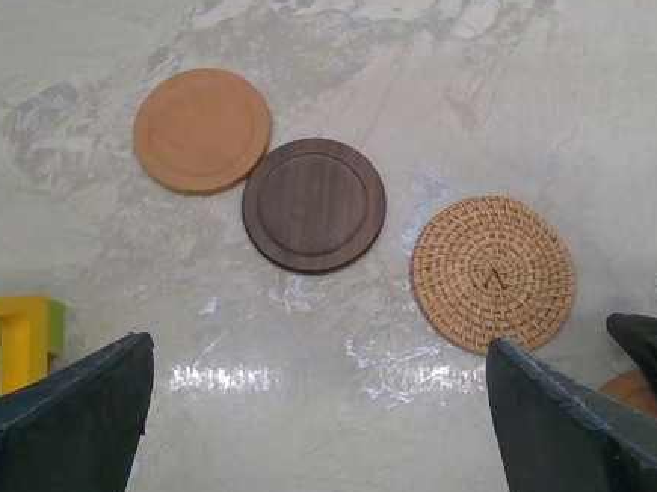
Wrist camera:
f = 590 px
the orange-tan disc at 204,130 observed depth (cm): 38.7
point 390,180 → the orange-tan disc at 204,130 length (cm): 12.5
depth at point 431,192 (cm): 37.5
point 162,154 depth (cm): 38.3
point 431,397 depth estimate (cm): 33.6
